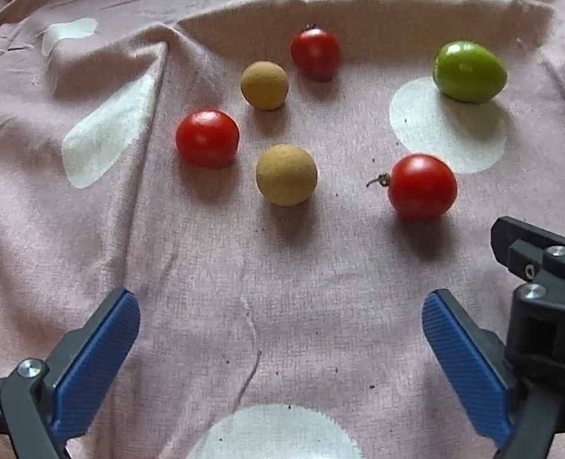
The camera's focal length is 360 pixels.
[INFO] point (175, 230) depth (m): 0.15
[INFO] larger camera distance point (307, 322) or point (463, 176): point (463, 176)
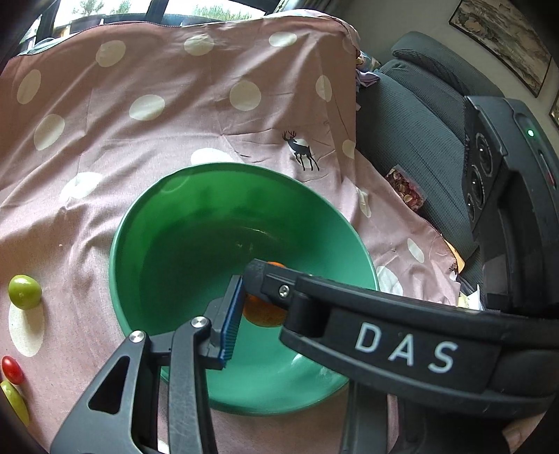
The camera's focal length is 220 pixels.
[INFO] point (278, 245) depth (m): 0.24
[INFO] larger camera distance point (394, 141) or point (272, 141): point (394, 141)
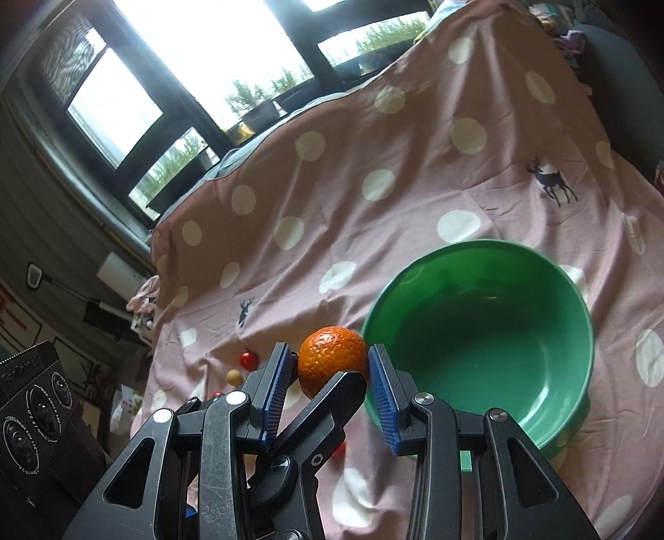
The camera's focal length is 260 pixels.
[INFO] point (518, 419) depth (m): 0.16
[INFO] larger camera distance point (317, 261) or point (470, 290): point (317, 261)
